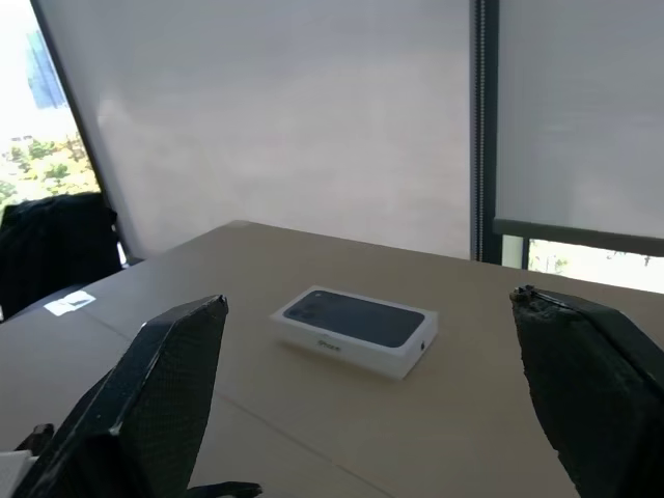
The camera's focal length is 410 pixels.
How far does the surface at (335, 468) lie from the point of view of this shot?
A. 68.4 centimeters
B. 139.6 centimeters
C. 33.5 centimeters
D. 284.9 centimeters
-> C.
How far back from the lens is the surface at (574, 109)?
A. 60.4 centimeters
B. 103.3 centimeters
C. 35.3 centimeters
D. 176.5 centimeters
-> A.
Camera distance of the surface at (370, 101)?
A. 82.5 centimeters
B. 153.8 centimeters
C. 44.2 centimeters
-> A.
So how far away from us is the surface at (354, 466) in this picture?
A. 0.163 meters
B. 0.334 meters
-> B.
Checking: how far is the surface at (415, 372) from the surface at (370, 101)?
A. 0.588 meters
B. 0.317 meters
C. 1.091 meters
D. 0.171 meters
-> A.
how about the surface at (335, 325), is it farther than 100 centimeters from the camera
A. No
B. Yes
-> A.
